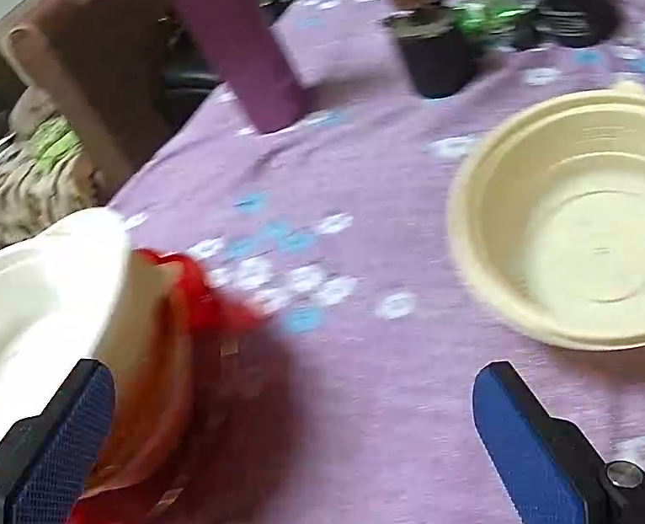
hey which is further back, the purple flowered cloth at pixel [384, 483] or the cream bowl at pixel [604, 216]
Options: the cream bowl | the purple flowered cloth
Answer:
the cream bowl
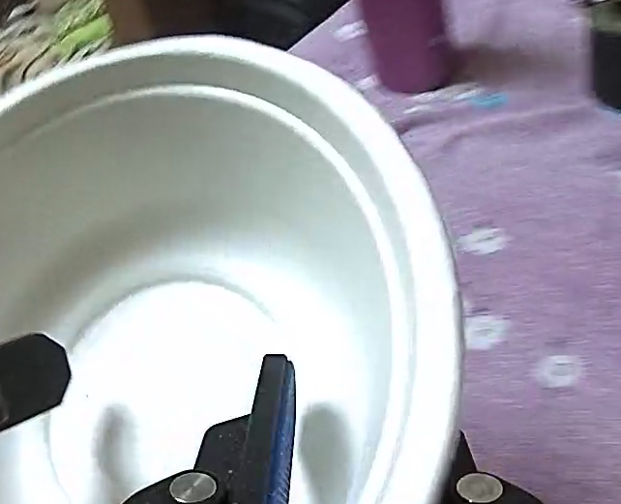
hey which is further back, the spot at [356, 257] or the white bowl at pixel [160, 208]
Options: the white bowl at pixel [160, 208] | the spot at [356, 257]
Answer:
the white bowl at pixel [160, 208]
